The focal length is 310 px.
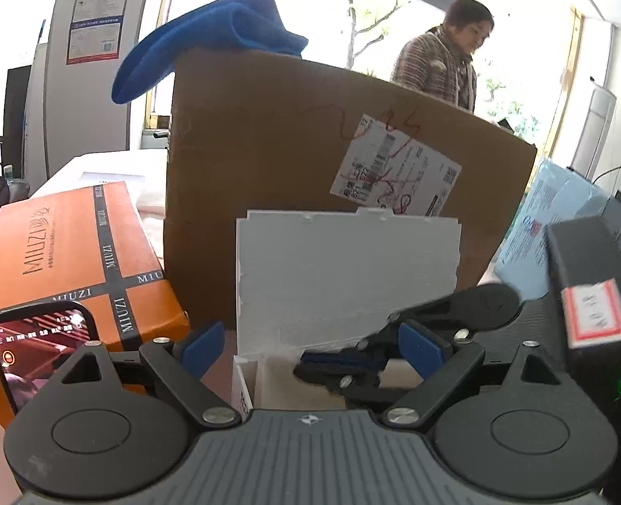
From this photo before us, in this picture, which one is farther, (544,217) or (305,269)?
(544,217)

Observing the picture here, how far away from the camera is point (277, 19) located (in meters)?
0.196

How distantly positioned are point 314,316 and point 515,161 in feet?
1.003

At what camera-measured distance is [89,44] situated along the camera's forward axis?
2.955 feet

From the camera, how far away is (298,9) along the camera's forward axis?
2.426 meters

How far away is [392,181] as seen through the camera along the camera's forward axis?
0.284m

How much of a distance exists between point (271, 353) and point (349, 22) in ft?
11.518

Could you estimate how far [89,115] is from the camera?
1107 millimetres

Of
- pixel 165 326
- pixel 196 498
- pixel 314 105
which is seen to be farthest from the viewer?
pixel 314 105

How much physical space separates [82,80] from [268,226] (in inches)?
59.20

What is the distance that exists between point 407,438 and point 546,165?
25.93 inches

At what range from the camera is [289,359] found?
0.224 metres

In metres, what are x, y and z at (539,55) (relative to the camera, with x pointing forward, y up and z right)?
(2.188, 2.115, 2.468)

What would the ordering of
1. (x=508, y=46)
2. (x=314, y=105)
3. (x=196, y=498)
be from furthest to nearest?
(x=508, y=46), (x=314, y=105), (x=196, y=498)

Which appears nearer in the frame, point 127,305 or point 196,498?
point 196,498

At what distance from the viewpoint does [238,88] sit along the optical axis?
0.205 metres

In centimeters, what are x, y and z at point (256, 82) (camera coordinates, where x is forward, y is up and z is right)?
(20.7, 12.6, -4.0)

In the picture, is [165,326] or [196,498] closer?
[196,498]

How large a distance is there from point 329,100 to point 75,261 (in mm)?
262

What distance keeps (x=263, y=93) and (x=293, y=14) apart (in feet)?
10.389

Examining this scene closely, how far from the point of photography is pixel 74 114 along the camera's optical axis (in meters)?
1.076

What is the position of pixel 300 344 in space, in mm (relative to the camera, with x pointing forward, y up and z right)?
(228, -69, -7)

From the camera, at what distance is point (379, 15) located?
2.650m
